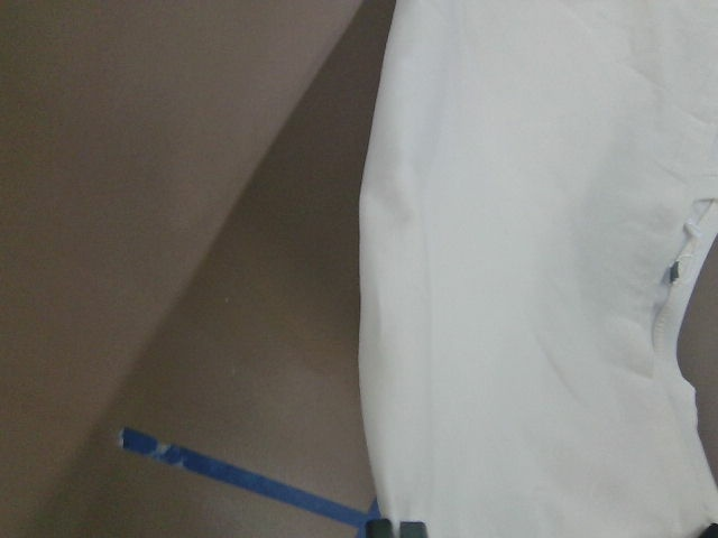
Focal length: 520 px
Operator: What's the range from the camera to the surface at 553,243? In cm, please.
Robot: 32.7
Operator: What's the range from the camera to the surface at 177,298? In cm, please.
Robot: 27.0
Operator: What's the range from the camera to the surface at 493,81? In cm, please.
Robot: 31.9
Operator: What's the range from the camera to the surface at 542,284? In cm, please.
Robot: 31.9
